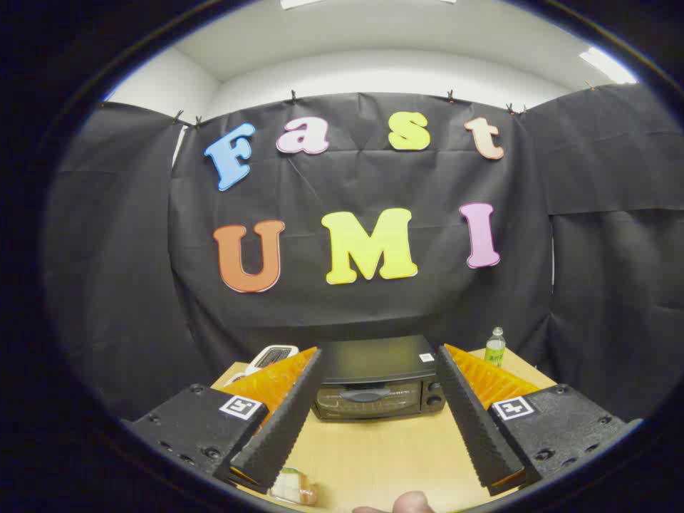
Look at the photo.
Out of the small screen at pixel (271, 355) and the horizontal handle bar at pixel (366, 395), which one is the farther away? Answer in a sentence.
Comparing the small screen at pixel (271, 355) with the horizontal handle bar at pixel (366, 395), the object at greater depth is the small screen.
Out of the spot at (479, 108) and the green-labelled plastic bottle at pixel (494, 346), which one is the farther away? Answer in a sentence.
Comparing the spot at (479, 108) with the green-labelled plastic bottle at pixel (494, 346), the object at greater depth is the spot at (479, 108).
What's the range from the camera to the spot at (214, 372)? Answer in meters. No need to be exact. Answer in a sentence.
The spot at (214, 372) sits 0.81m from the camera.
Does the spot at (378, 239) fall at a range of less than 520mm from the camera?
nope
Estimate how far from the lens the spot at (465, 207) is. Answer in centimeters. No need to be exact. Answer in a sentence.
From the lens, the spot at (465, 207) is about 82cm away.
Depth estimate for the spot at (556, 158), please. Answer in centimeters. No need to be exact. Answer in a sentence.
The distance between the lens and the spot at (556, 158) is 63cm.
